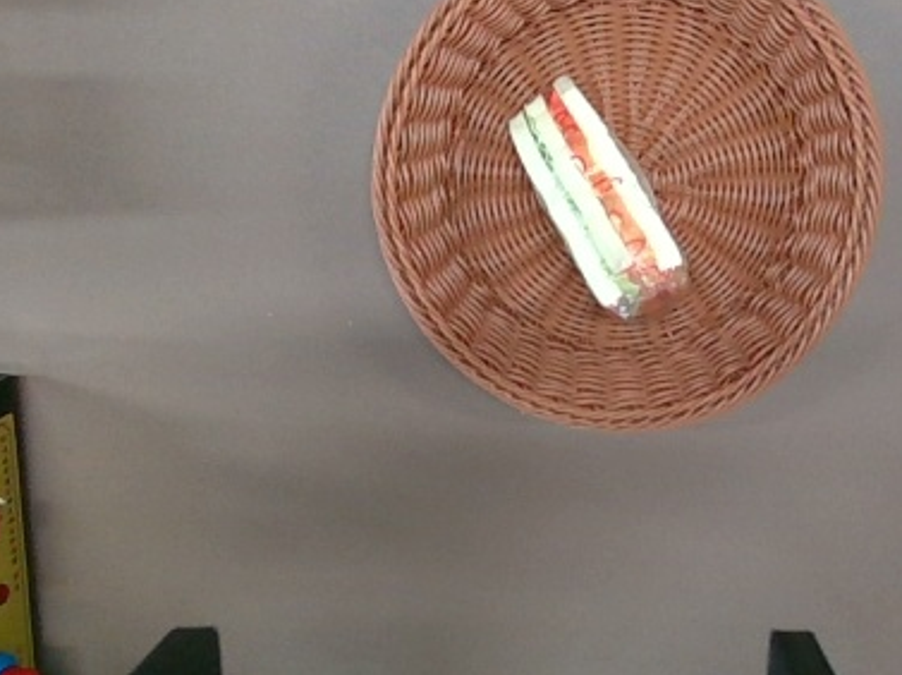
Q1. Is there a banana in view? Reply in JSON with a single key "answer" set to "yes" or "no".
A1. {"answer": "no"}

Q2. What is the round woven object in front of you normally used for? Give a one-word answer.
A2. Storage

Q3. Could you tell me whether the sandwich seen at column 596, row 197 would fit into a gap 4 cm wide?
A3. No

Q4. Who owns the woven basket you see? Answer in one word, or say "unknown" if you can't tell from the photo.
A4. Unknown

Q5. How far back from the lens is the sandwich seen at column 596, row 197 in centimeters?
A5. 49.6 cm

